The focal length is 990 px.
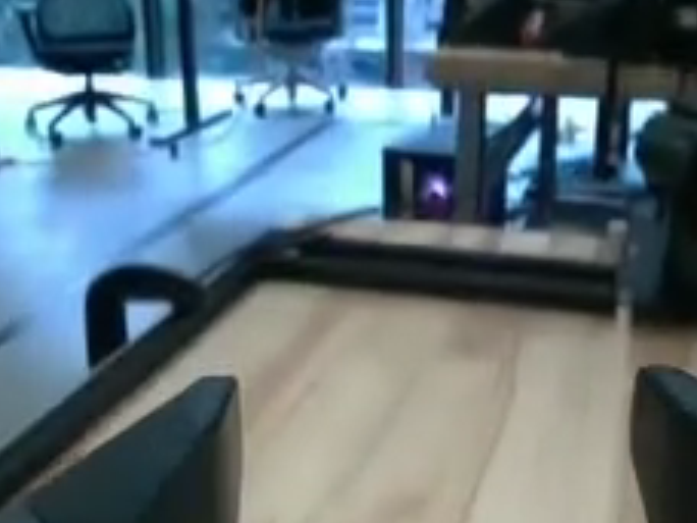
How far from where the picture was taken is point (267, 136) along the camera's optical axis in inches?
190.84

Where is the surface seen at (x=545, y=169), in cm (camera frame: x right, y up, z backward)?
(55.4, 26.0, -279.8)

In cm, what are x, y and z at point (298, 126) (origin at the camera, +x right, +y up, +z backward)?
(-25.8, 68.2, -500.9)

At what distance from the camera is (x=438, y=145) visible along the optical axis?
8.962 feet

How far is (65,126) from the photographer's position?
198.39 inches

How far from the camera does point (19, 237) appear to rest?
3.487 m

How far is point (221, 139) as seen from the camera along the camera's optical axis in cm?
479.8

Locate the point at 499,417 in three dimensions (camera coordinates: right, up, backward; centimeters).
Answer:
(9.7, -10.0, -64.1)

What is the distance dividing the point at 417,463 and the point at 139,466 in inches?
20.55

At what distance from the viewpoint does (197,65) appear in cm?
514.8

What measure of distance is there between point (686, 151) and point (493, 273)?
19.7cm

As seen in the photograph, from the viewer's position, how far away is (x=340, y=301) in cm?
82.9

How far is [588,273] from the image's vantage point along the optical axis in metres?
0.835

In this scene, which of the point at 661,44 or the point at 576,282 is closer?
the point at 661,44

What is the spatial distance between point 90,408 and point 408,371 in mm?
219

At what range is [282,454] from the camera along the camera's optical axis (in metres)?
0.602

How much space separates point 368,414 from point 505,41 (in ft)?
0.853

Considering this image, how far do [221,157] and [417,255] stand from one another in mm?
3695
